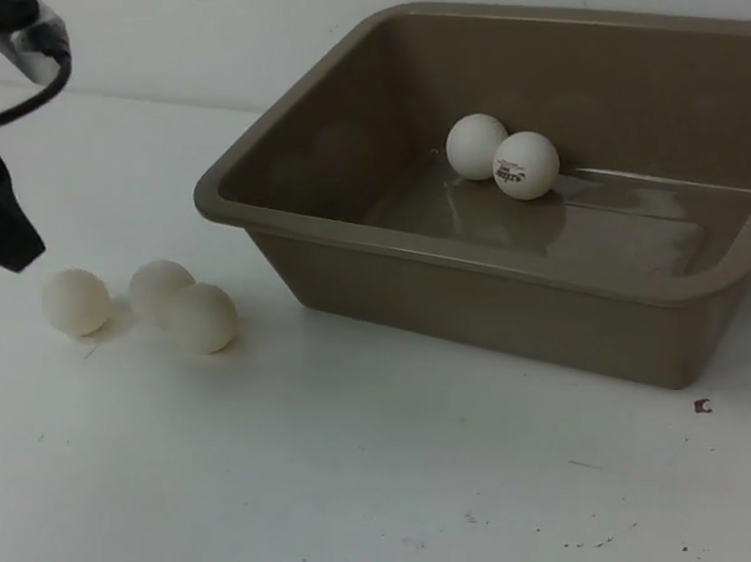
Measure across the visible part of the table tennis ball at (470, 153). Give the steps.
Real size ≈ 3.9 cm
Edge pixels: (462, 176), (485, 116)
Apparent size = √((485 − 462)² + (176 − 116)²) = 64 px
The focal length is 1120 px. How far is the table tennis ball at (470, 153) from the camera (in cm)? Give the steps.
Distance from the camera = focal length × real size / apparent size = 1120 × 3.9 / 64 = 68.2 cm
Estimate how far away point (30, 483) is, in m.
0.613
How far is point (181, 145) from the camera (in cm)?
83.8
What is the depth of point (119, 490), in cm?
59.5
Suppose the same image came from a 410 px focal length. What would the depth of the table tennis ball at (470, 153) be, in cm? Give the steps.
Distance from the camera = focal length × real size / apparent size = 410 × 3.9 / 64 = 25.0 cm
